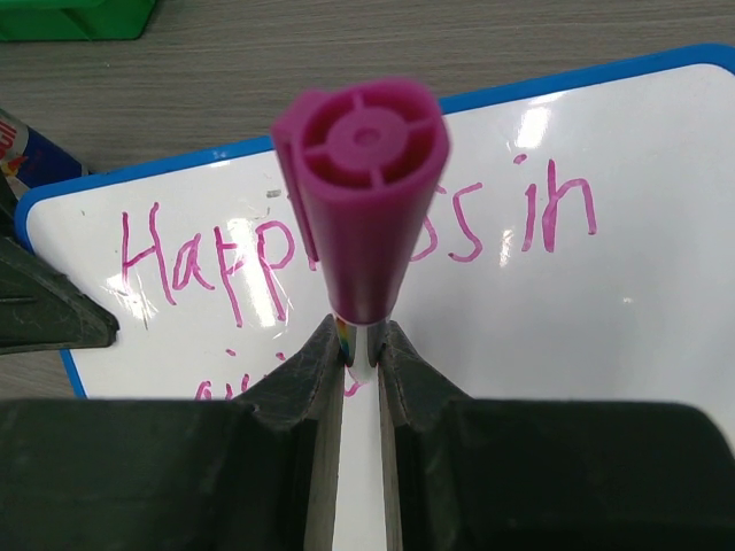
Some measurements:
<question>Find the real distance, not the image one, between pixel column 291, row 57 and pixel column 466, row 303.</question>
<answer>30.5 centimeters</answer>
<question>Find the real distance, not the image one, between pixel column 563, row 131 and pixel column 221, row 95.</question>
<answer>32.6 centimeters</answer>
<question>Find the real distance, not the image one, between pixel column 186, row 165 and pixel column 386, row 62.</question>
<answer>23.0 centimeters</answer>
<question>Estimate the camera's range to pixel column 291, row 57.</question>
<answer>38.2 centimeters</answer>
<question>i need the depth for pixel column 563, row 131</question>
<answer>14.9 centimeters</answer>
